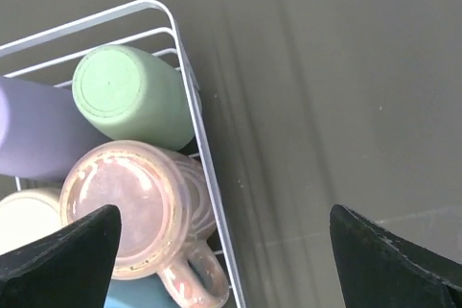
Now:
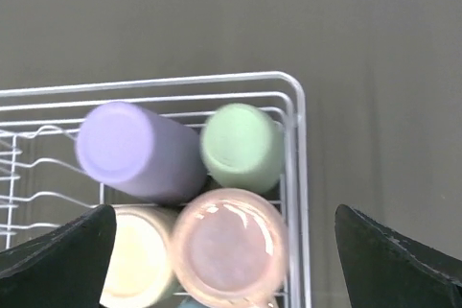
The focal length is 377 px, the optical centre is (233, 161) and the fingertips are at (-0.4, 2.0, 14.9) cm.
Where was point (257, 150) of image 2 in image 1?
[133, 92]
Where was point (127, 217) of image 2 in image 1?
[21, 201]
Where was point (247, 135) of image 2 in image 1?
[119, 78]
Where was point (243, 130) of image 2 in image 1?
[113, 73]
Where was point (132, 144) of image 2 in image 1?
out of view
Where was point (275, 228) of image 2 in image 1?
[165, 174]
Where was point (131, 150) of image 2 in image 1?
out of view
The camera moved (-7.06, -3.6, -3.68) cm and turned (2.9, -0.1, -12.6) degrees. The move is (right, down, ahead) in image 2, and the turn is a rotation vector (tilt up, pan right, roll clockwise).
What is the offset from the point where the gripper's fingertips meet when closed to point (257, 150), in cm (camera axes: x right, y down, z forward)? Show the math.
Same point in image 1: (133, 92)
Lens distortion: small
Without the rotation = (133, 92) rotated by (-2.9, 0.1, 12.6) degrees = (150, 92)
Disparity in x = 150 - 257 = -107 px
Pixels from centre = 150 - 233 = -83 px
Depth = (focal length * move right - pixels from centre * move ahead) / disparity = (377 * (-7.06) - (-83) * (-3.68)) / (-107) = (-2661.62 - 305.44) / (-107) = -2967.06 / (-107) = 27.7 cm
Right of the camera = (x - centre x) * depth / focal length = (257 - 233) * 27.7 / 377 = 1.8 cm
Down from the camera = (y - centre y) * depth / focal length = (150 - 161) * 27.7 / 377 = -0.8 cm
From the fingertips = (right, down, depth) - fingertips = (1.8, -0.8, 27.7) - (-0.4, 2.0, 14.9) = (2.2, -2.8, 12.8) cm
Between the fingers? no
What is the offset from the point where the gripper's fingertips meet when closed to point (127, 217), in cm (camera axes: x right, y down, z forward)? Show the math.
Same point in image 1: (21, 201)
Lens distortion: small
Without the rotation = (21, 201) rotated by (-2.9, 0.1, 12.6) degrees = (15, 173)
Disparity in x = 15 - 127 = -112 px
Pixels from centre = 15 - 233 = -218 px
Depth = (focal length * move right - pixels from centre * move ahead) / disparity = (377 * (-7.06) - (-218) * (-3.68)) / (-112) = (-2661.62 - 802.24) / (-112) = -3463.86 / (-112) = 30.9 cm
Right of the camera = (x - centre x) * depth / focal length = (127 - 233) * 30.9 / 377 = -8.7 cm
Down from the camera = (y - centre y) * depth / focal length = (217 - 161) * 30.9 / 377 = 4.6 cm
From the fingertips = (right, down, depth) - fingertips = (-8.7, 4.6, 30.9) - (-0.4, 2.0, 14.9) = (-8.3, 2.6, 16.0) cm
Between the fingers? no
